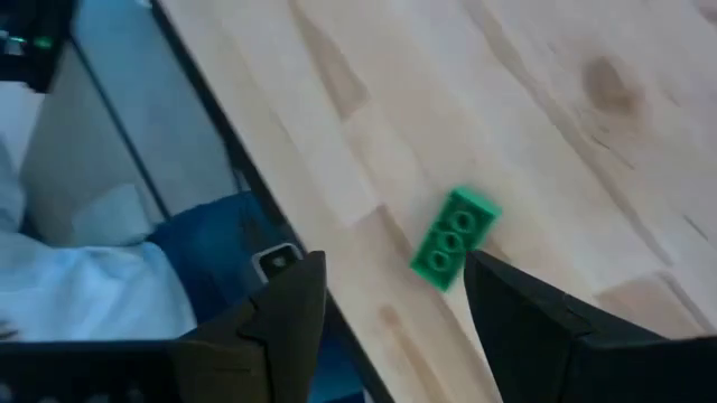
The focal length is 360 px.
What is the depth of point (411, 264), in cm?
24.5
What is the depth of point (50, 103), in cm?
56.4
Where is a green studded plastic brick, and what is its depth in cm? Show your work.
Pixel: (468, 214)
Edges: (426, 278), (480, 195)
Size in pixels = √((480 - 426)² + (278 - 195)²) = 99 px
True size ≈ 6.6 cm
Distance from the camera = focal length · true size / size in pixels = 360 · 6.6 / 99 = 24.0 cm
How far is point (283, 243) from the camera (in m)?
0.312
